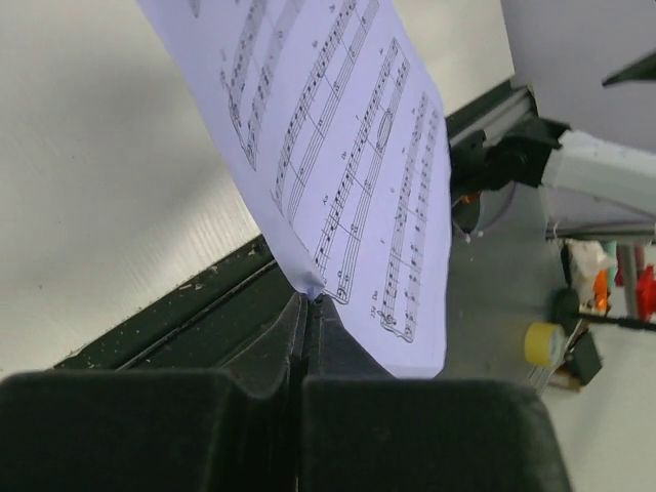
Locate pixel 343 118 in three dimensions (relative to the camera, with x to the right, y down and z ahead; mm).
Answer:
(6, -65, 196)

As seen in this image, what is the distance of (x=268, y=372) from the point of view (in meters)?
0.076

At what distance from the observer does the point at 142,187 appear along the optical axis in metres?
0.320

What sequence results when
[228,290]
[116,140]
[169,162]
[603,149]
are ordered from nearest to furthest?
[116,140]
[169,162]
[228,290]
[603,149]

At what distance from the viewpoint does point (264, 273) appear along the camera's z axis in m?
0.402

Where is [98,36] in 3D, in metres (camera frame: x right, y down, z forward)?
(-0.173, -0.160, 0.296)

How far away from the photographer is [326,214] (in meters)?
0.177

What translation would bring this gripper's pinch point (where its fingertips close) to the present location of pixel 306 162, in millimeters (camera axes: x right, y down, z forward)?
(-4, -56, 22)

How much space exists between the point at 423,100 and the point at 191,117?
7.86 inches

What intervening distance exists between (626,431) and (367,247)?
283.5 cm

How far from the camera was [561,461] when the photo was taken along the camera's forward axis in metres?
0.029

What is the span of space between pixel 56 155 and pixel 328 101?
0.215 meters

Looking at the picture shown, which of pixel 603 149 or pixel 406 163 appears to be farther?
pixel 603 149

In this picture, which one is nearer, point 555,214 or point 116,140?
point 116,140

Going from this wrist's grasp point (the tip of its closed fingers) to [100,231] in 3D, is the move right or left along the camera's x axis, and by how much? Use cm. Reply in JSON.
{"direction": "left", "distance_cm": 16.8}

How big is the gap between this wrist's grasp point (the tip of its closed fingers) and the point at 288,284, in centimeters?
27.0

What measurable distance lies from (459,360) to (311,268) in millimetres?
548

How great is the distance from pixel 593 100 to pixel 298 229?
76.9 cm

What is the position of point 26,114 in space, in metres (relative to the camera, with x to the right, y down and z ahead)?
(-0.207, -0.093, 0.269)

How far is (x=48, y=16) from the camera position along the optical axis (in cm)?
27.6

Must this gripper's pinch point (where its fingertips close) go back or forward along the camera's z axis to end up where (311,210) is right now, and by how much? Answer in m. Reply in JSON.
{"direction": "forward", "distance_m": 0.020}

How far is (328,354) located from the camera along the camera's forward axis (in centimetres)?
8.7

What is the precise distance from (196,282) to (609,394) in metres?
2.874

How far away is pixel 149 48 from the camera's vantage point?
1.046ft

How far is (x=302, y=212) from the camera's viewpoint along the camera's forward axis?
0.541 feet

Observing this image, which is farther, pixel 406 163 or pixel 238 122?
pixel 406 163

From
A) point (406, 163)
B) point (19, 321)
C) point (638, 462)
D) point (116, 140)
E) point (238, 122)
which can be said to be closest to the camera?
point (238, 122)
